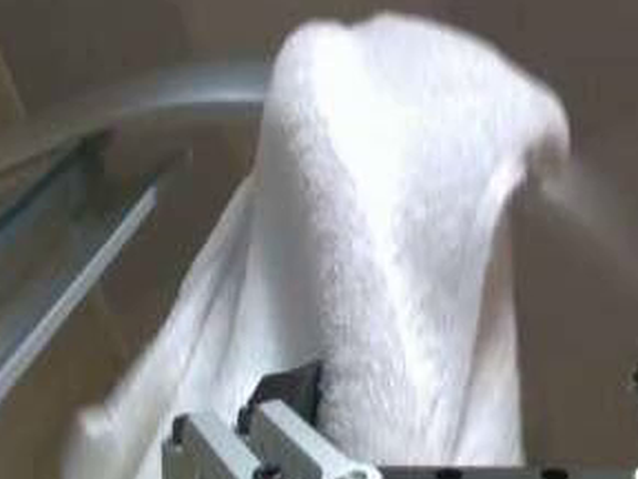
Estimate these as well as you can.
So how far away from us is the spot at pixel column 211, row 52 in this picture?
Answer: 902 mm
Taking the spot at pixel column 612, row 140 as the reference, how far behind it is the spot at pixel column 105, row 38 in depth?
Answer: 143 mm
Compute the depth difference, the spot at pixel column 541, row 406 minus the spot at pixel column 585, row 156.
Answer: 135 mm
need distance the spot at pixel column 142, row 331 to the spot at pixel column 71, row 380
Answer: 99 mm
